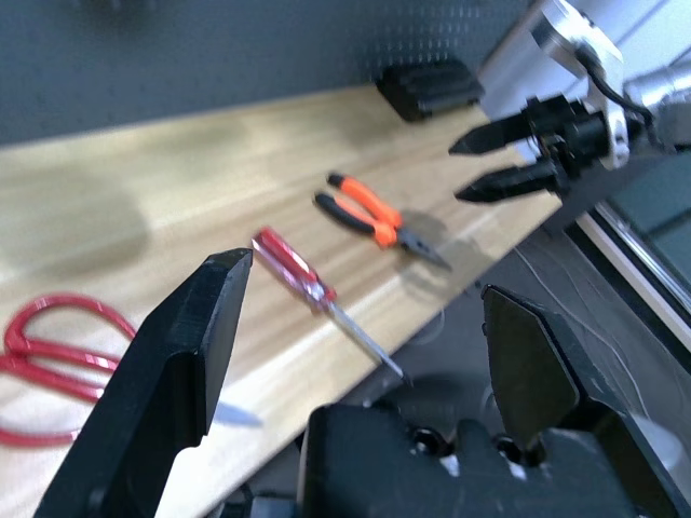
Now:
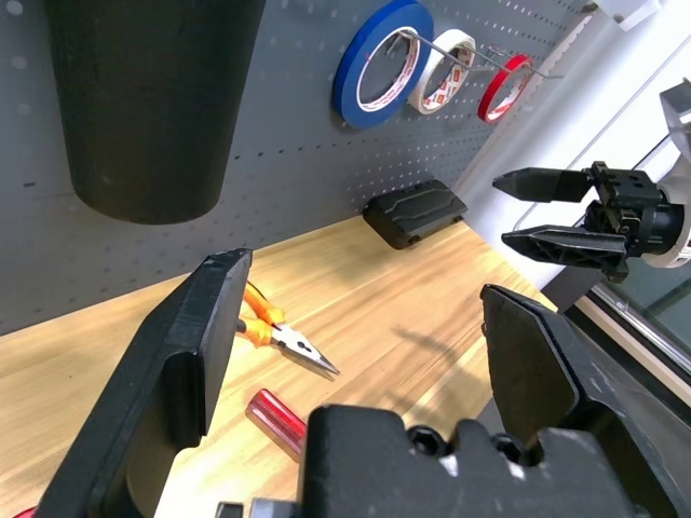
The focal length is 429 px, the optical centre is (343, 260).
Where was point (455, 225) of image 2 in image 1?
[470, 107]
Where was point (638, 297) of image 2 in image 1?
[637, 218]
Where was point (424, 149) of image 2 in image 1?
[449, 17]
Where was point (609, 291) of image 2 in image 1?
[611, 210]
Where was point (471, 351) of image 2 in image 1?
[472, 227]
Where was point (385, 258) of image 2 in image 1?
[396, 129]
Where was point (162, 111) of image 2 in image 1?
out of view
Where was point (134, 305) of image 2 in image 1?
[141, 138]
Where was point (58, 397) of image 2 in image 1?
[71, 210]
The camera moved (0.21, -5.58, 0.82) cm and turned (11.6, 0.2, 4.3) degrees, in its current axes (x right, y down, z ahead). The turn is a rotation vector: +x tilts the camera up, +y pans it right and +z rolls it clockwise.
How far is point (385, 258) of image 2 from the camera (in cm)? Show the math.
Same point in image 1: (396, 129)
Lens distortion: small
Without the rotation = (396, 129) rotated by (-11.6, -0.2, -4.3) degrees = (386, 216)
Parallax in y = 216 - 258 = -42 px
Pixels from centre = 216 - 260 = -44 px
Depth = (focal length * move down - pixels from centre * move ahead) / parallax = (429 * (-5.58) - (-44) * 0.82) / (-42) = (-2393.82 - (-36.08)) / (-42) = -2357.74 / (-42) = 56.1 cm
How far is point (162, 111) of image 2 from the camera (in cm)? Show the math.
Same point in image 1: out of view, so can't triangulate
Depth by eye ~ 14.6 cm
